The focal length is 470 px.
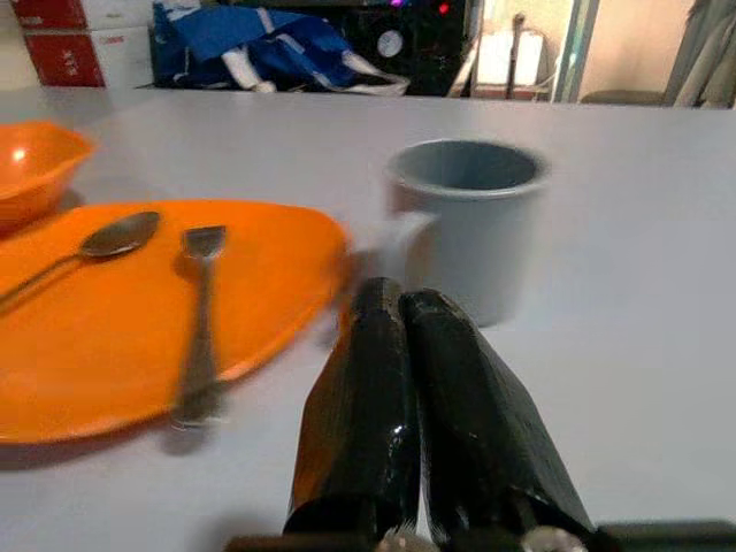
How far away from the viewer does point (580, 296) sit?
26.5cm

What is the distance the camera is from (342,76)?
865mm

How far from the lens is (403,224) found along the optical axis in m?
0.21

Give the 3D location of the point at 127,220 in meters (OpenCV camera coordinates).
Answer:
(-0.174, -0.037, 0.333)

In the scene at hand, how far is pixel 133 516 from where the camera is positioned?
164mm

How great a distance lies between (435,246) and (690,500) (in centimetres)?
13.7

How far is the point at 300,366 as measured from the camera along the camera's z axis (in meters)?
0.22

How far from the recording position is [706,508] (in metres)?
0.16

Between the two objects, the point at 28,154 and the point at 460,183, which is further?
the point at 28,154

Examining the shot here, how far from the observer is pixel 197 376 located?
19.9 centimetres

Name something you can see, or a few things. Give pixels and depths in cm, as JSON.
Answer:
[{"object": "mug", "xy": [467, 224], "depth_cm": 21.5}]

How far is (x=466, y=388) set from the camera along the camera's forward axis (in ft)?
0.21

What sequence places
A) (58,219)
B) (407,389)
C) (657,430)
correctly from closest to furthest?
1. (407,389)
2. (657,430)
3. (58,219)

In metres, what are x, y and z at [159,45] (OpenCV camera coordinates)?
(-0.406, -0.438, 0.896)

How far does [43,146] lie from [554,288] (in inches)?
16.29

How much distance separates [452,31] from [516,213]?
985 mm

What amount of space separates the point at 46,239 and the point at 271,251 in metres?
0.15

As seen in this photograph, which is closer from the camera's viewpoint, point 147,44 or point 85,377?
point 85,377
